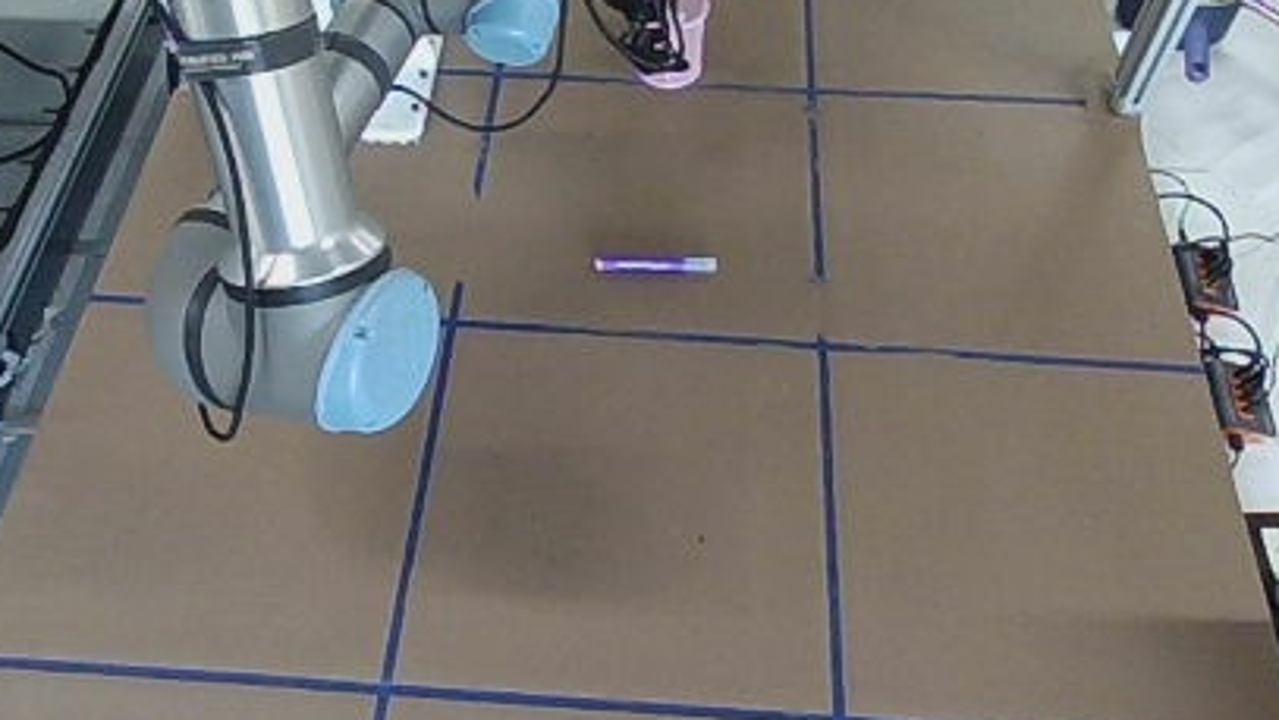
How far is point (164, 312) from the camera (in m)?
0.827
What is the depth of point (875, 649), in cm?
104.5
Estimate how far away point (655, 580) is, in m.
1.082
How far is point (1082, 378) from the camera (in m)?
1.218
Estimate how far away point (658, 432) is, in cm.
117.7
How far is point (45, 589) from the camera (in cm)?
107.6
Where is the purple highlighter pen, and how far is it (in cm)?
(611, 262), 129.0 cm
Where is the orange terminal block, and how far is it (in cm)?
(1236, 382), 128.9 cm
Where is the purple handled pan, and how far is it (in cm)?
(1217, 17), 162.2 cm
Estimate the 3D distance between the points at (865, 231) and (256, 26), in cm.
81.9
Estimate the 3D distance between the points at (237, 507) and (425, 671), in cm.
25.5
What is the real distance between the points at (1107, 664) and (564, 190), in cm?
76.3
